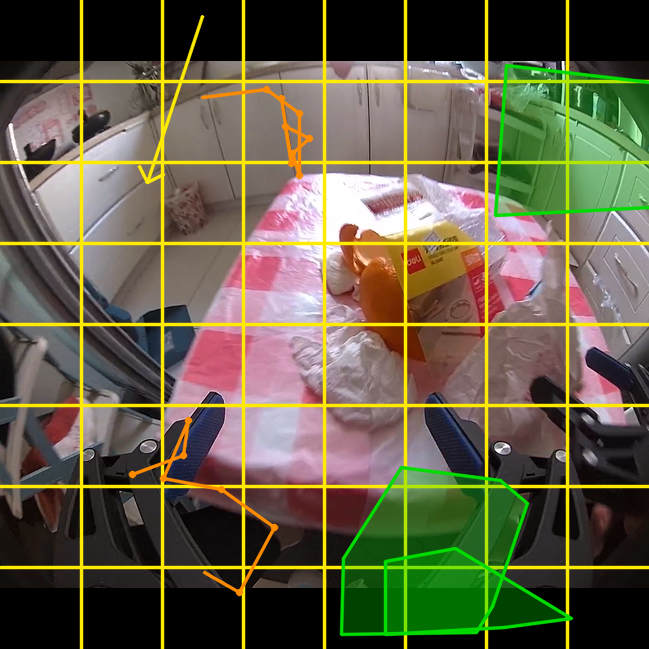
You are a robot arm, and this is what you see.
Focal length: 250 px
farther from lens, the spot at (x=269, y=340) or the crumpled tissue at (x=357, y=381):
the spot at (x=269, y=340)
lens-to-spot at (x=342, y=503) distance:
14 centimeters
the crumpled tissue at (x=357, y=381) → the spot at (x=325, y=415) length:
3 centimeters
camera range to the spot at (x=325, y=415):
18 centimeters
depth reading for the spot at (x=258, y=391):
19 centimeters
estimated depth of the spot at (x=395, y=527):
14 centimeters
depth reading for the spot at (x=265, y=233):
33 centimeters
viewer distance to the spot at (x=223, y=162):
102 centimeters
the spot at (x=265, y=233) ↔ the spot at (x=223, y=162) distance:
108 centimeters
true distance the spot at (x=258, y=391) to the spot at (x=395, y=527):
16 centimeters
